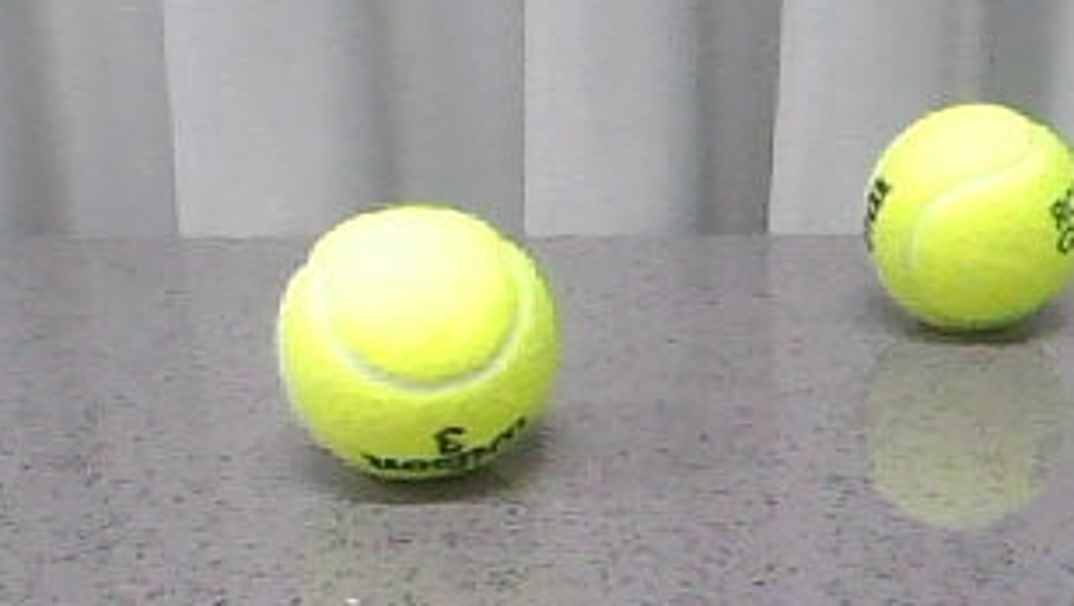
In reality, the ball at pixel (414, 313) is 7 centimeters wide.
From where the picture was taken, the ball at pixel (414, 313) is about 39 centimeters away.
